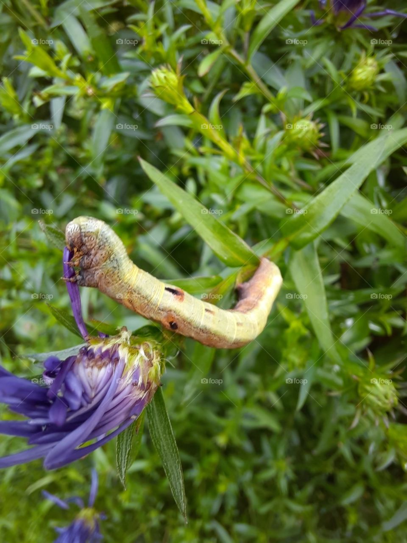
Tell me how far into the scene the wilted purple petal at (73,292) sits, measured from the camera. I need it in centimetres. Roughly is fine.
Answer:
Its depth is about 7 cm.
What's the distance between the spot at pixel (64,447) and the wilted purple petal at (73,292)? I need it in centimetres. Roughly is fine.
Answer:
Approximately 2 cm.
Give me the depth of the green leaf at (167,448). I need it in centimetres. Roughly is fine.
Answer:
Approximately 7 cm.
